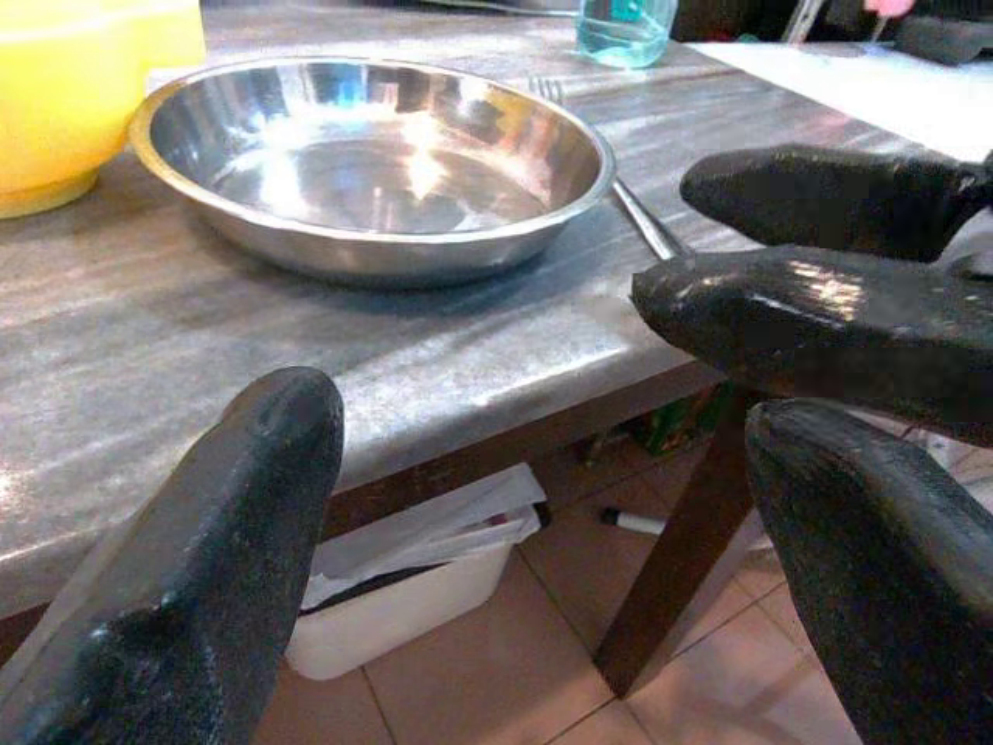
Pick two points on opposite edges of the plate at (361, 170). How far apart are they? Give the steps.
Physical size ≈ 14.7 cm
Edge pixels: (133, 148), (604, 195)
Size in the image = √((604 - 133)² + (195 - 148)²) = 473 px
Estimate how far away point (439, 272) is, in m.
0.190
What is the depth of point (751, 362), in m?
0.124
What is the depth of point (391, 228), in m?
0.234
